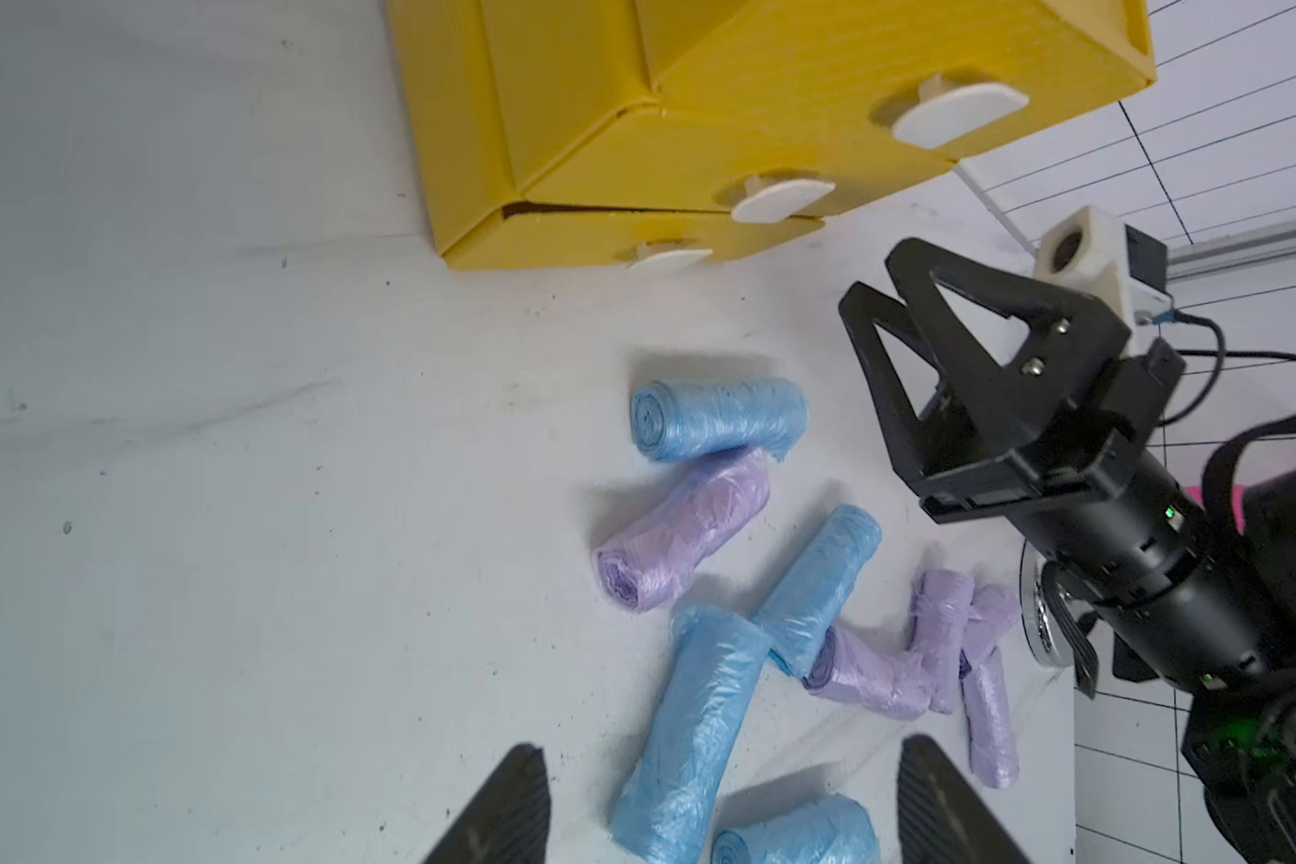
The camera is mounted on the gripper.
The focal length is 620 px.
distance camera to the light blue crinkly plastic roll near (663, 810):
28.2 centimetres
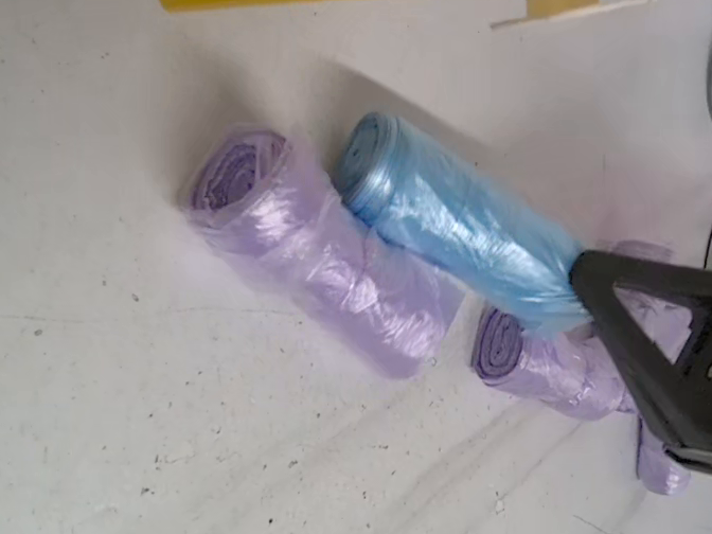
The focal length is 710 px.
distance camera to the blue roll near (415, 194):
24.0 centimetres
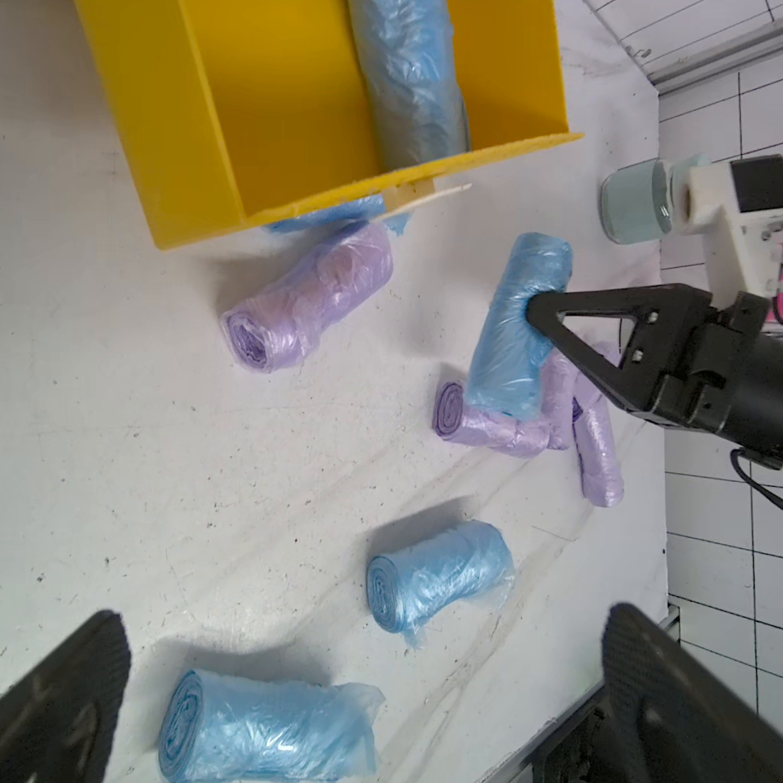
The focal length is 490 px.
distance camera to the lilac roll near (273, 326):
22.9 centimetres
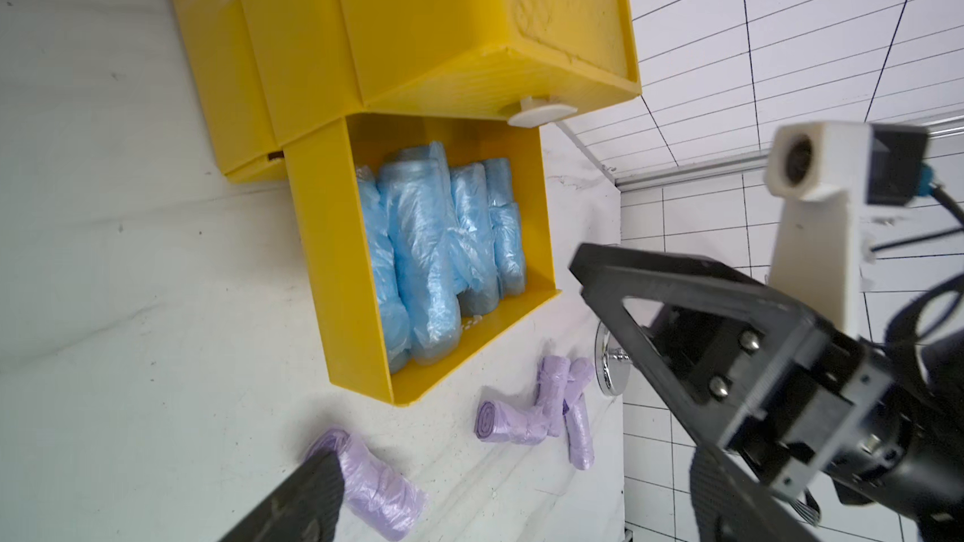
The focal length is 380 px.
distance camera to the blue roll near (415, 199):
21.2 centimetres
